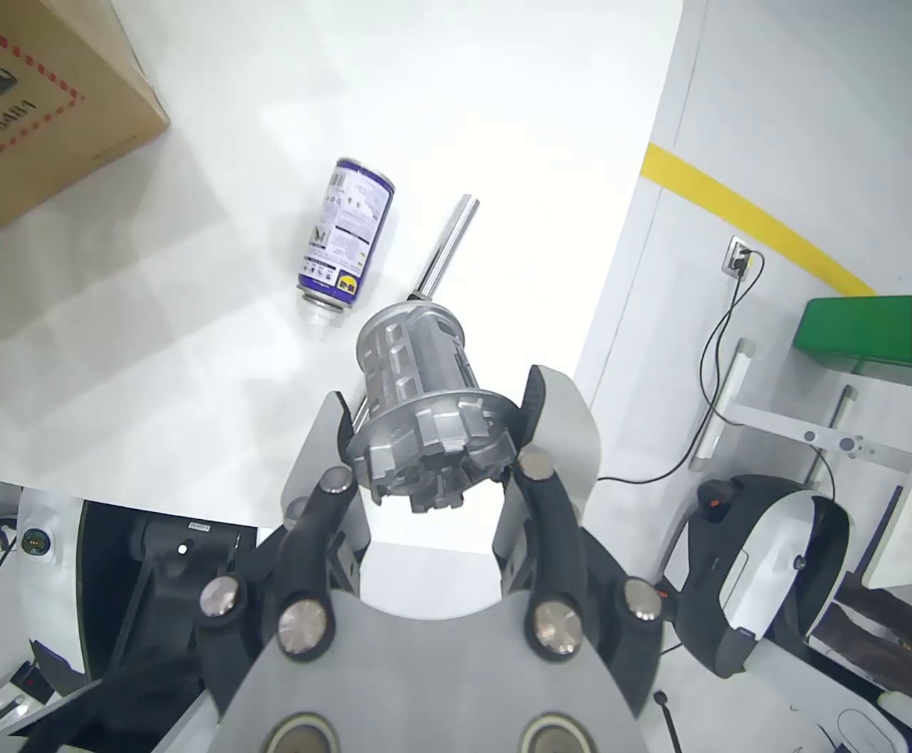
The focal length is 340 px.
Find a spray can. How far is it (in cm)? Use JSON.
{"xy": [347, 229], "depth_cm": 24.1}
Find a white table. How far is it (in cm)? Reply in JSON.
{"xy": [427, 93], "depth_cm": 27.2}
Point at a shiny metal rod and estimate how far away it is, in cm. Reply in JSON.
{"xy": [448, 245], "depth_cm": 29.2}
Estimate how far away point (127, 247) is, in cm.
25.0
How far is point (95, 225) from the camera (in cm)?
24.2
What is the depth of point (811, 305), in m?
1.27
